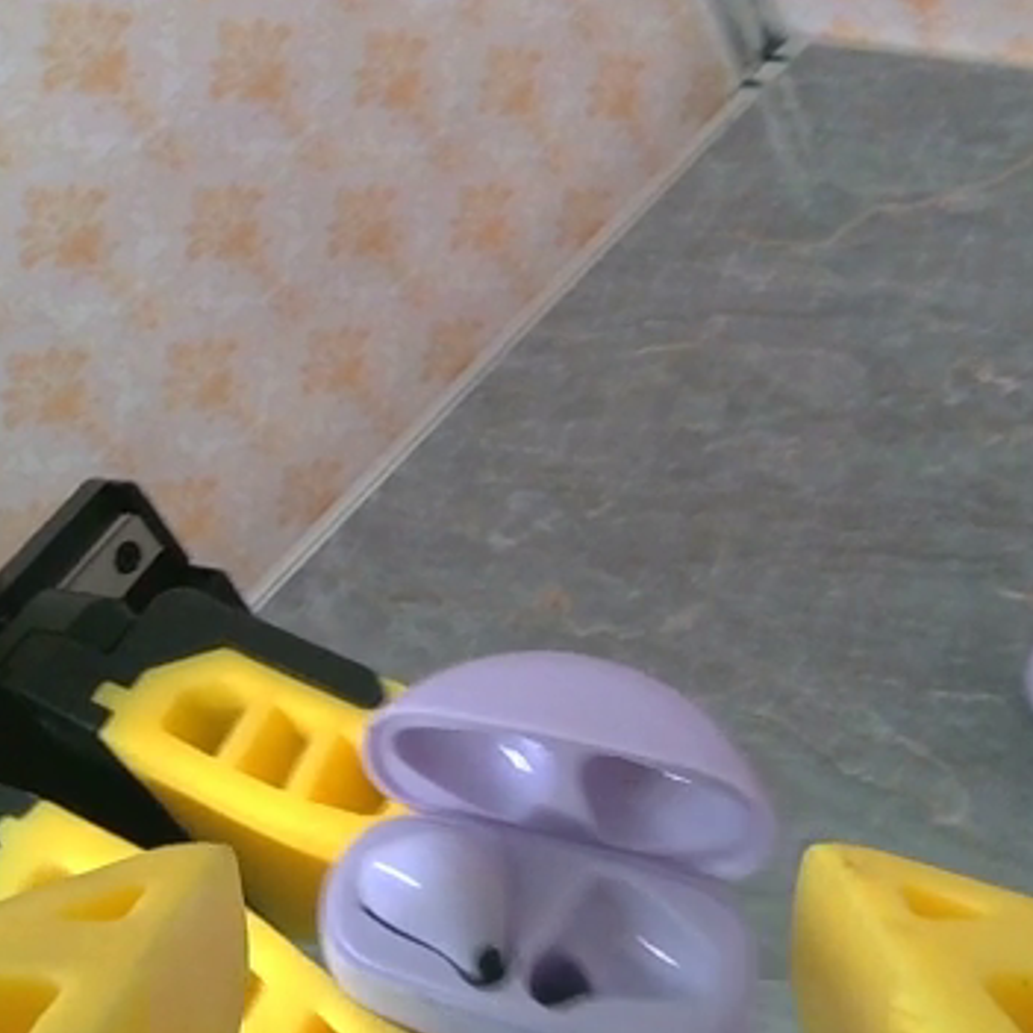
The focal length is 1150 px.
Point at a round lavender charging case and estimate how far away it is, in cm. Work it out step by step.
Position in the image: (610, 804)
Opposite edges: (372, 830), (743, 923)
Apparent size = √((743 − 372)² + (923 − 830)²) = 382 px
Actual size ≈ 4.3 cm
Depth = focal length × actual size ÷ apparent size = 1150 × 4.3 ÷ 382 = 12.9 cm
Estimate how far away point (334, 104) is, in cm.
70.9
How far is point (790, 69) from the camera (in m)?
0.804
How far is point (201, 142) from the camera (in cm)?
66.8
